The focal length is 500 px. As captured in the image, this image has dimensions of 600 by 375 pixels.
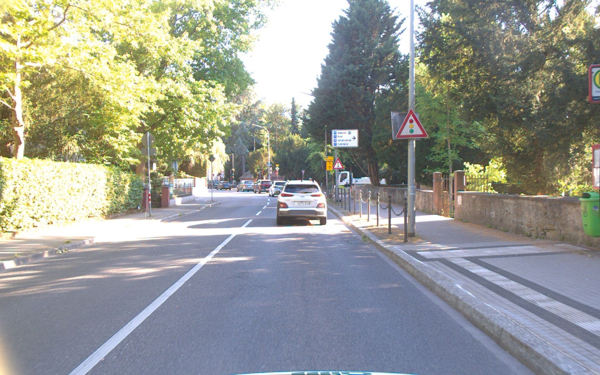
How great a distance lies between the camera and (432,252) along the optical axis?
31.8 feet

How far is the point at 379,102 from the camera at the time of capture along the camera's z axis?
1431 inches

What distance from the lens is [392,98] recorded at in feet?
122

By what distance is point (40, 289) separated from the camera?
7.38m

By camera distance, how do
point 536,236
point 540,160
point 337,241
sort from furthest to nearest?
point 540,160
point 337,241
point 536,236

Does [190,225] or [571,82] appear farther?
[190,225]

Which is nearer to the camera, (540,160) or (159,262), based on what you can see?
(159,262)

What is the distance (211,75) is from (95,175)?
19.9 meters

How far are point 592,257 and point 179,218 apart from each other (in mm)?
17458

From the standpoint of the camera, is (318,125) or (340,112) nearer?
(340,112)

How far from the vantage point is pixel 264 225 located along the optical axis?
17360 millimetres

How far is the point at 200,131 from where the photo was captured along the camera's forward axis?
113ft

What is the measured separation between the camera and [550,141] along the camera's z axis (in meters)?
13.1

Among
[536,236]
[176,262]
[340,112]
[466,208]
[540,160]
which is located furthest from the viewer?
[340,112]

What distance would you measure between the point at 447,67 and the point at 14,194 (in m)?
12.8

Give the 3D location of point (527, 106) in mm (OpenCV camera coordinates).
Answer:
(5796, -1938, 13175)

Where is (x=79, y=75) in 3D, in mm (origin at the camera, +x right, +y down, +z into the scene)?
(-10497, -4833, 23539)

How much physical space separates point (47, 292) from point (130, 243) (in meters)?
5.79

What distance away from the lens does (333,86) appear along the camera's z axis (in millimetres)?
40932

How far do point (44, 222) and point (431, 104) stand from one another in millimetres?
18947

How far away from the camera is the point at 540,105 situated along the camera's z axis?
12.7 m

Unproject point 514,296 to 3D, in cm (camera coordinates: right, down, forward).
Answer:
(253, 128, 608)

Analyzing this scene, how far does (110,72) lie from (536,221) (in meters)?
19.9
